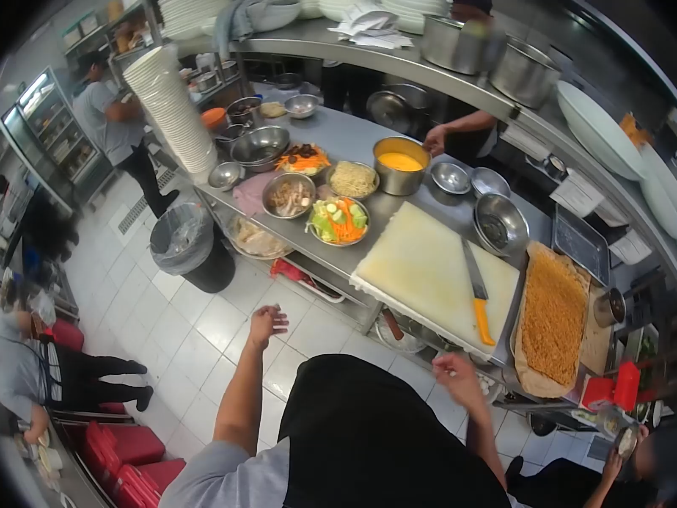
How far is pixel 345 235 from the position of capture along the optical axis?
715mm

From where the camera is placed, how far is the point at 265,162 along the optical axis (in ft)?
2.870

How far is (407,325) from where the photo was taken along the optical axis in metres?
0.980

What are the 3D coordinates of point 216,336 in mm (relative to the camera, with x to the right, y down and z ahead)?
(-757, 494, 1413)

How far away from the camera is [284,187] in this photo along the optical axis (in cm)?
81.1

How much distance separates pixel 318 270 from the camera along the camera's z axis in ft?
3.516

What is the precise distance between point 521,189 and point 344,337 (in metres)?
1.591

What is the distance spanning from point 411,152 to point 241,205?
609 mm

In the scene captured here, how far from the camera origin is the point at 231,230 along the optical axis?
3.279ft

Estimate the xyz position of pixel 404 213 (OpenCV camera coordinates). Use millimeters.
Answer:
(197, -123, 761)

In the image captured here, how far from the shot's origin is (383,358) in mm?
1348

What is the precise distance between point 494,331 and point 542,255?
39.4 centimetres

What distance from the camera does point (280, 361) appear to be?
54.40 inches

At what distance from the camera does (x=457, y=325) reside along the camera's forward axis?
0.641 meters

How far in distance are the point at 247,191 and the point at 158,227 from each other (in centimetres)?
75.0

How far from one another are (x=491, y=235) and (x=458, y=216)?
13.4 cm

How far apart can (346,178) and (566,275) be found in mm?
880

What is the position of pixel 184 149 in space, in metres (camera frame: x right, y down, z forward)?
(-0.519, -0.357, 0.714)
